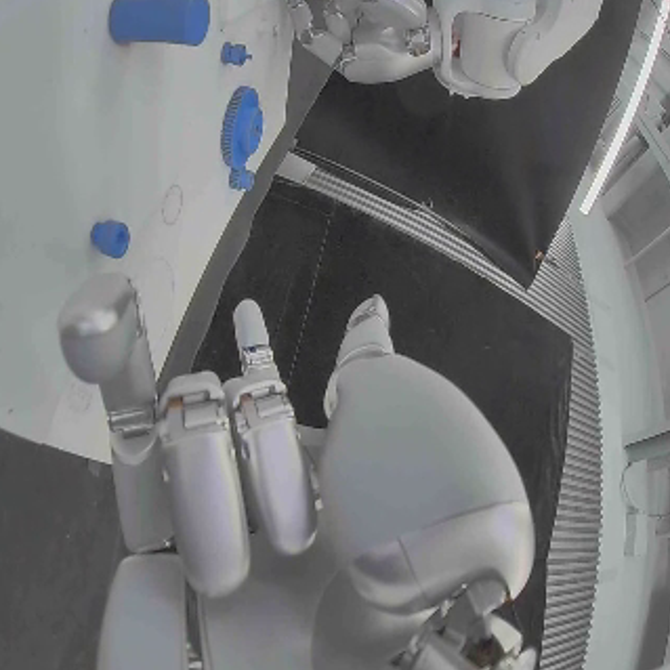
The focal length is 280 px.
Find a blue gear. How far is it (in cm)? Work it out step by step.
Pixel: (242, 133)
Endpoints: (231, 185), (250, 88)
Apparent span = sqrt((250 - 231)^2 + (185 - 88)^2) = 99 px
True span: about 7.3 cm
Depth = focal length * true span / apparent span = 280 * 7.3 / 99 = 20.6 cm
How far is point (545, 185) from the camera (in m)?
0.749
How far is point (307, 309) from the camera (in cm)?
80.9
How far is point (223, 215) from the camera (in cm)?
26.1
